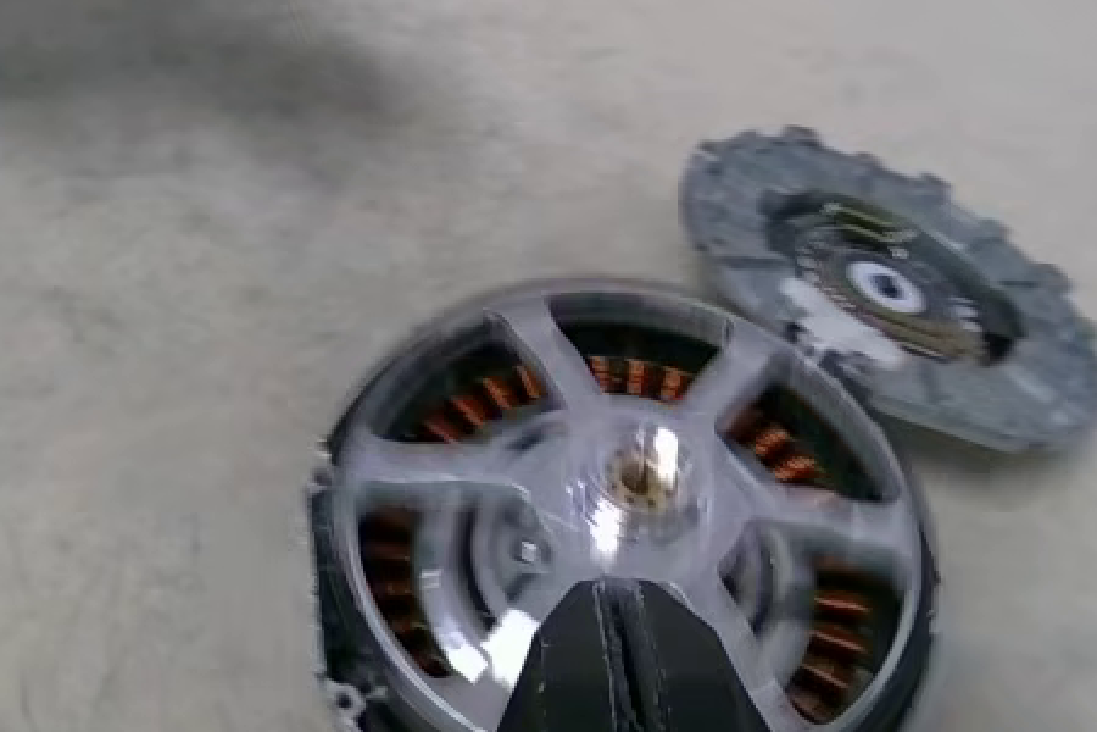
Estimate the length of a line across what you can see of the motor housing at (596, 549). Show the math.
Real size ≈ 8.2 cm
Edge pixels: (315, 578), (926, 517)
Size in the image = √((926 - 315)² + (578 - 517)²) = 614 px
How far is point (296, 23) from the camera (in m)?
0.203
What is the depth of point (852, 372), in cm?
14.7
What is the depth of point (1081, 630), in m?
0.145
